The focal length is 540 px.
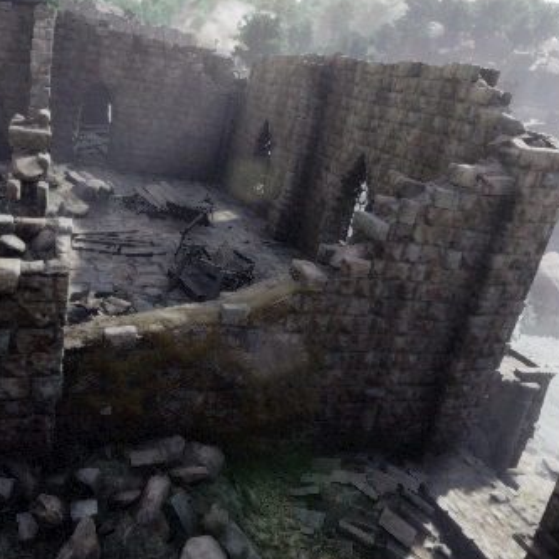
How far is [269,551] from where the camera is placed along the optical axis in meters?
9.58

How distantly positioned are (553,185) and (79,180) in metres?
16.2

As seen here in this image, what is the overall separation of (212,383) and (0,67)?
68.1ft

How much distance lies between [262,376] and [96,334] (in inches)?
132

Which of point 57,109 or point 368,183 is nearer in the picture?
point 368,183

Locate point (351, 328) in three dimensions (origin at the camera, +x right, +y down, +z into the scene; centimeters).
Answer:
(146, 98, 1118)

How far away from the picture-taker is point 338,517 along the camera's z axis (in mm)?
10621

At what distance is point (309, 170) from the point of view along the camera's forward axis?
1967cm

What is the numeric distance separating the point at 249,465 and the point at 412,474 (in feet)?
11.7

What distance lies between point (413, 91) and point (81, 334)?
10552 millimetres

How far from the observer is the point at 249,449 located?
11.2 m

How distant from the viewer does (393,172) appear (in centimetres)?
1491

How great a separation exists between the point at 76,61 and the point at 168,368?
20.2m

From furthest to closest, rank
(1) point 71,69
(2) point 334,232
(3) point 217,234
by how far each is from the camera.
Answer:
(1) point 71,69 > (3) point 217,234 > (2) point 334,232

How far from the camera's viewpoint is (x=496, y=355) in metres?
12.6

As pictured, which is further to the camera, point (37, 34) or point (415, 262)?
point (37, 34)

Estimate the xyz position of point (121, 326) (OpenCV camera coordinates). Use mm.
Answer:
(-2802, 812, 9438)

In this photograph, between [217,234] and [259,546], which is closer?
[259,546]

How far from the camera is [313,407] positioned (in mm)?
11535

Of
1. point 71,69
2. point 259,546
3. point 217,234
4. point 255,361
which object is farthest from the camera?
point 71,69

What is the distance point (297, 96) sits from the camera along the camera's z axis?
68.1ft

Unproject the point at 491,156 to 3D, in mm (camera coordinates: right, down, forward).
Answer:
(4491, -2639, 11520)

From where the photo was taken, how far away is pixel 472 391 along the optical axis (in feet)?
42.2
